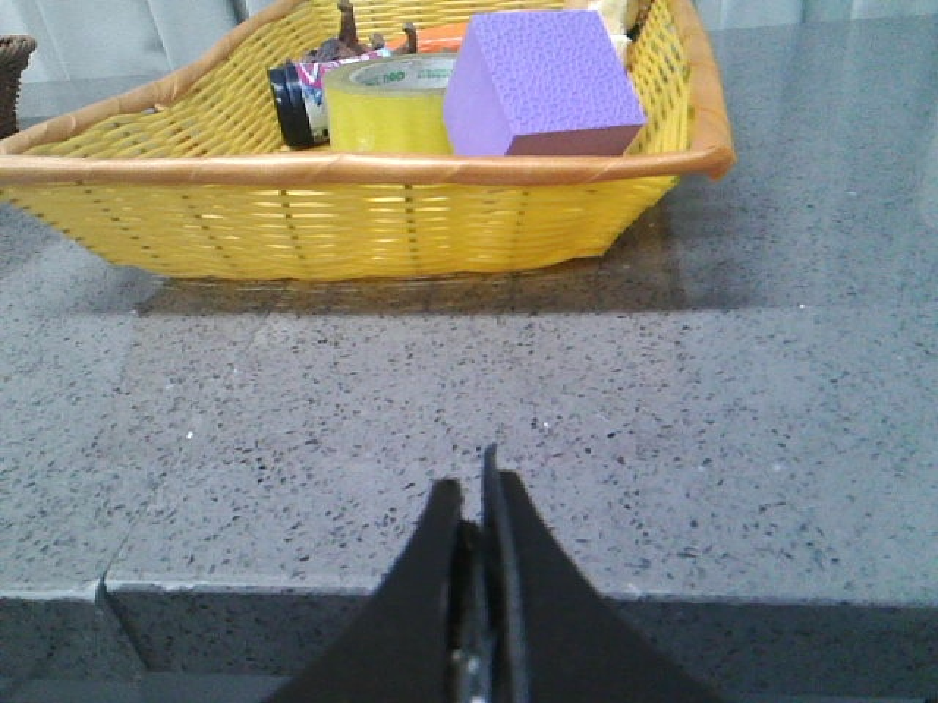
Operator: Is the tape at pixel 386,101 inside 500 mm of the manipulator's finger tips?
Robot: Yes.
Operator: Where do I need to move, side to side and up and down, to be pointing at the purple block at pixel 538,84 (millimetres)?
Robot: 25 mm right; 63 mm up.
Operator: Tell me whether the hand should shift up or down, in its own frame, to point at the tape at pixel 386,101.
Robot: Up.
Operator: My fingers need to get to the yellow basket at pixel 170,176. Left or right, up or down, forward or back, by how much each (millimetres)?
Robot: 113 mm left; 31 mm up; 174 mm forward.
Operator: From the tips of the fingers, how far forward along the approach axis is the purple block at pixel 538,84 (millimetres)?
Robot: Approximately 211 mm.
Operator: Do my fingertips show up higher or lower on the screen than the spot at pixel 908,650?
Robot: Higher.
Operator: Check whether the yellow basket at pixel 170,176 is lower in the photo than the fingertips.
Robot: No.
